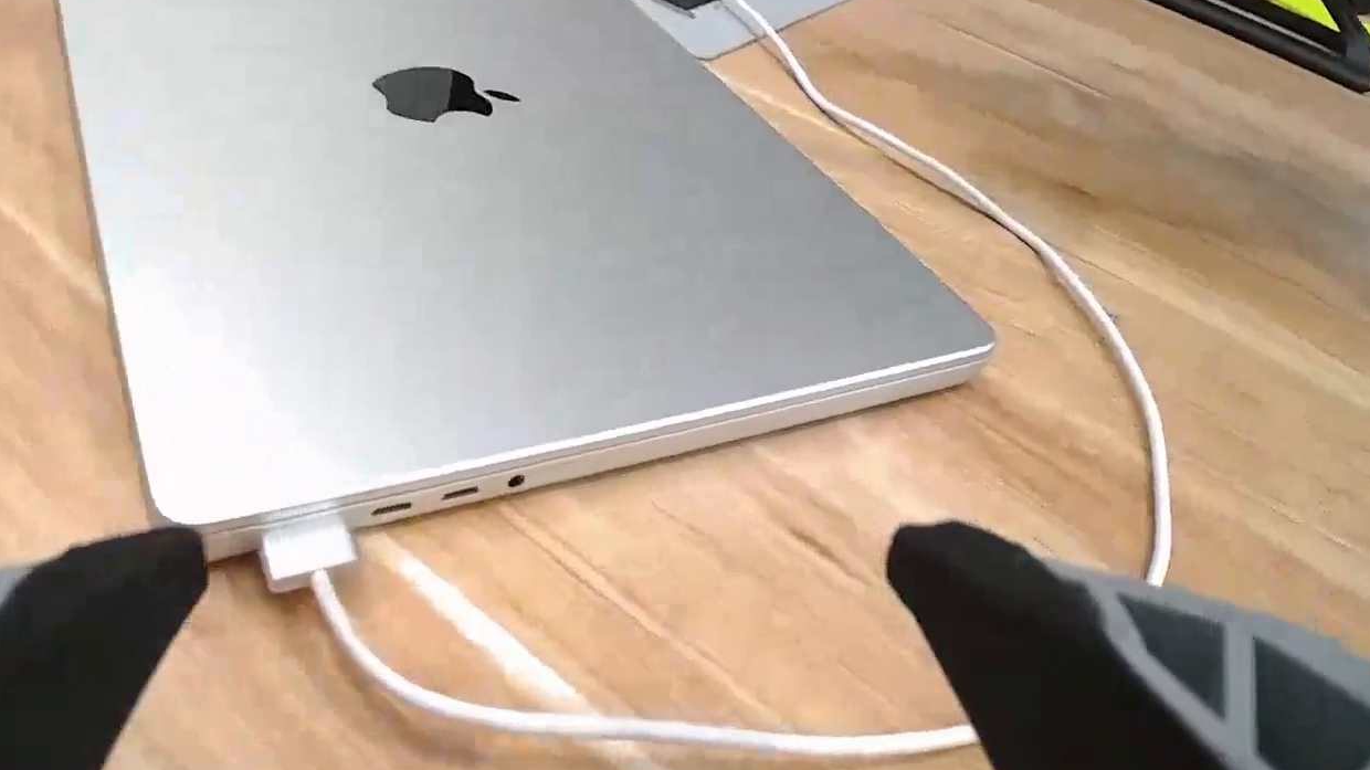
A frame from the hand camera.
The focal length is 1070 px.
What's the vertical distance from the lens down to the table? Approximately 0.181 m.
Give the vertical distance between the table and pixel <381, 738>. Approximately 0.000 m.
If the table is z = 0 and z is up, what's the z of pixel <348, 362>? Approximately 0.016 m.
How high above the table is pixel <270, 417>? Approximately 0.017 m.
